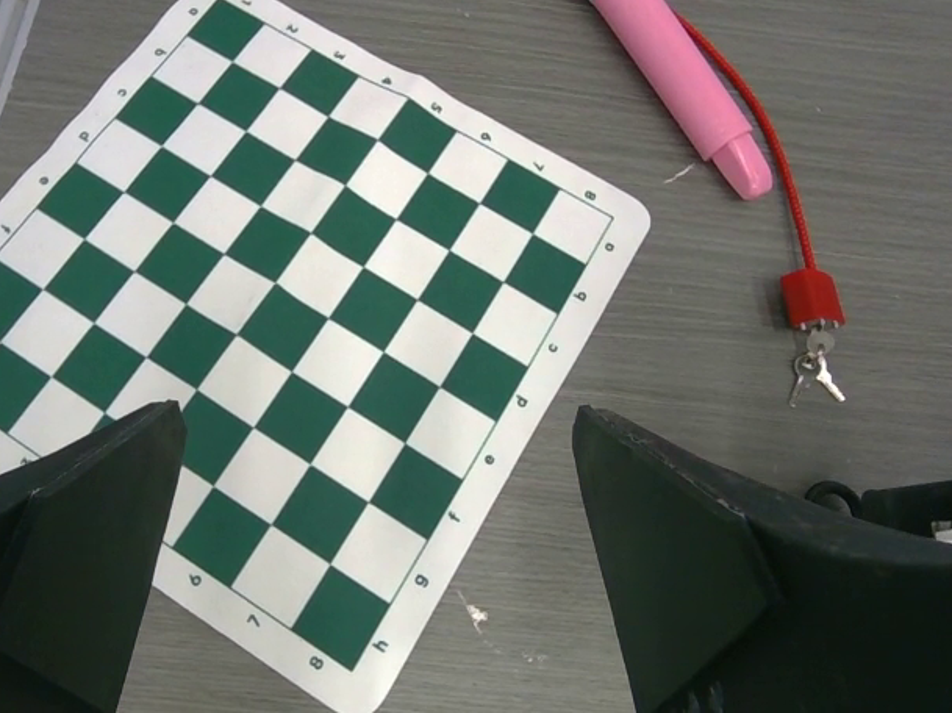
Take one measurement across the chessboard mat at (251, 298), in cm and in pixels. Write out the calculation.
Actual span: about 33.1 cm
Endpoints: (42, 159), (509, 471)
Span in the image = sqrt((509 - 42)^2 + (471 - 159)^2) = 562 px
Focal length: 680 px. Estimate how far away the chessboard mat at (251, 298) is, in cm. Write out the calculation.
Distance from the camera = focal length * actual span / span in the image = 680 * 33.1 / 562 = 40.0 cm
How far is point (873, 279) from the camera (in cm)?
40.9
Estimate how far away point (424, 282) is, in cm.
39.4
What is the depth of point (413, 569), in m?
0.349
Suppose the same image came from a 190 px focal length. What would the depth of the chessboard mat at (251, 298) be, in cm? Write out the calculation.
Distance from the camera = focal length * actual span / span in the image = 190 * 33.1 / 562 = 11.2 cm
